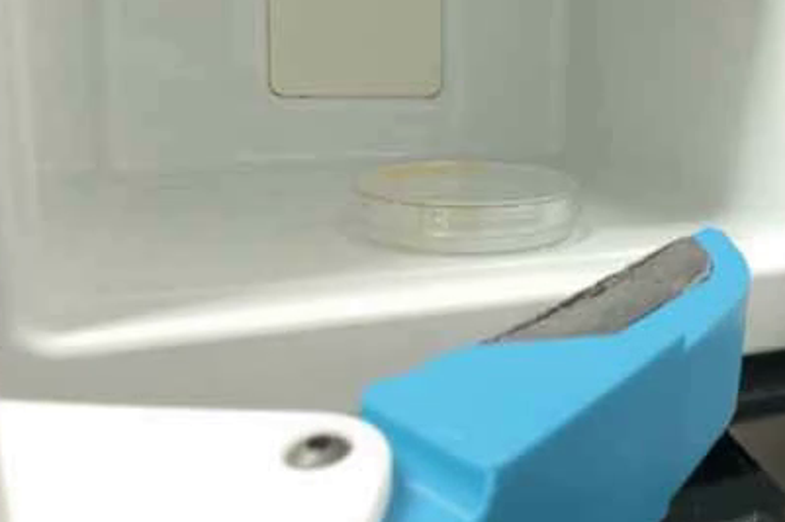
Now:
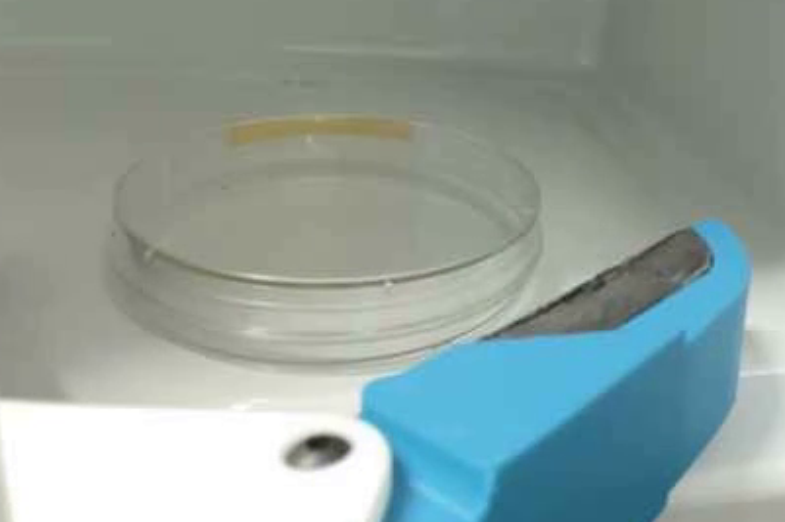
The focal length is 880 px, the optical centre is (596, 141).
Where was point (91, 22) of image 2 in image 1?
[217, 148]
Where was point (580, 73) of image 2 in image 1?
[553, 155]
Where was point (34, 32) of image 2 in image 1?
[177, 158]
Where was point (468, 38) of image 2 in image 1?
[475, 138]
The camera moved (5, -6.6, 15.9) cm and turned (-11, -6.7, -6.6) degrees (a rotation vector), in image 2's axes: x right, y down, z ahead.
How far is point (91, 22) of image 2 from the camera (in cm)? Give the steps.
In image 1: (217, 148)
Lens distortion: small
Without the rotation = (217, 148) rotated by (11, 6.7, 6.6) degrees = (338, -57)
Disparity in x = 338 − 91 = 247 px
Pixels from centre = 338 − 596 = -258 px
Depth = (focal length × move right − pixels from centre × move ahead) / disparity = (880 × 5 − (-258) × 15.9) / 247 = (4400 − (-4102.2)) / 247 = 8502.2 / 247 = 34.4 cm
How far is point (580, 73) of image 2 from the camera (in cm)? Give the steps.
In image 1: (553, 155)
Lens distortion: small
Without the rotation = (553, 155) rotated by (11, 6.7, 6.6) degrees = (665, -15)
Disparity in y = -15 − 73 = -88 px
Pixels from centre = -15 − 141 = -156 px
Depth = (focal length × move down − pixels from centre × move ahead) / disparity = (880 × (-6.6) − (-156) × 15.9) / (-88) = (-5808 − (-2480.4)) / (-88) = -3327.6 / (-88) = 37.8 cm
